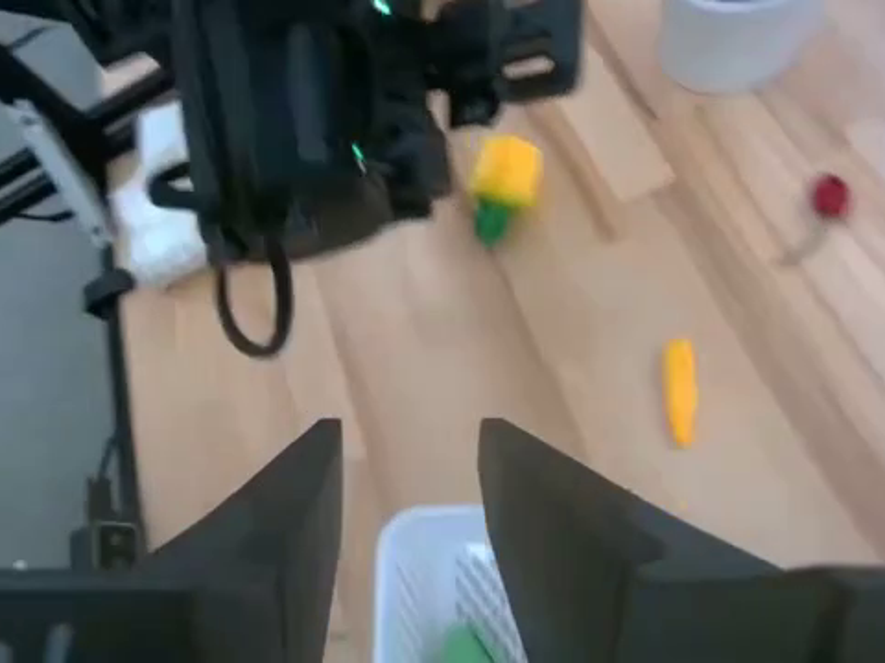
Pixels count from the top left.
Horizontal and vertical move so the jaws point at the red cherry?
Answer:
Right by 28.0 centimeters; up by 1.2 centimeters.
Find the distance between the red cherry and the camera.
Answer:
36.5 centimeters.
